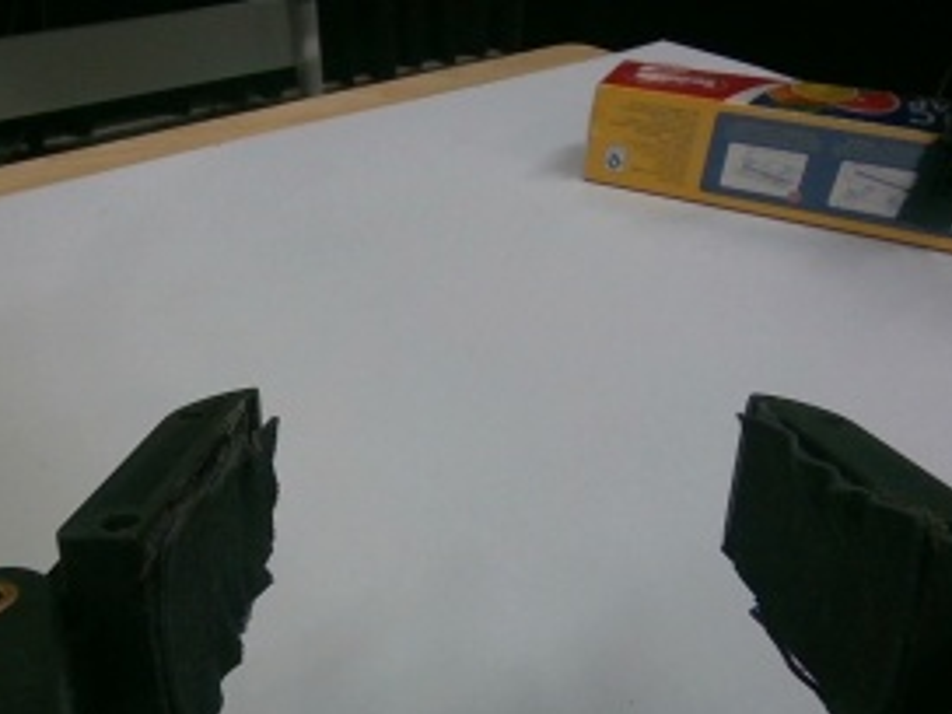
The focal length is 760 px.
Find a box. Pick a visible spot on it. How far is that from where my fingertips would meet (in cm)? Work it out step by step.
Where the fingertips would meet: at (495, 470), depth ≈ 11.4 cm
Box: at (771, 148), depth ≈ 37.6 cm
Forward = object depth − fingertip depth = 37.6 − 11.4 = 26.2 cm
Right of the fingertips ≈ 16.0 cm
Down from the fingertips ≈ -14.3 cm
Total distance = √(forward² + right² + down²) = √(26.2² + 16.0² + (-14.3)²) = 33.9 cm
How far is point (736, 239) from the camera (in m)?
0.375
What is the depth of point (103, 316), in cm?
32.1
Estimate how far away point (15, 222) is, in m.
0.386
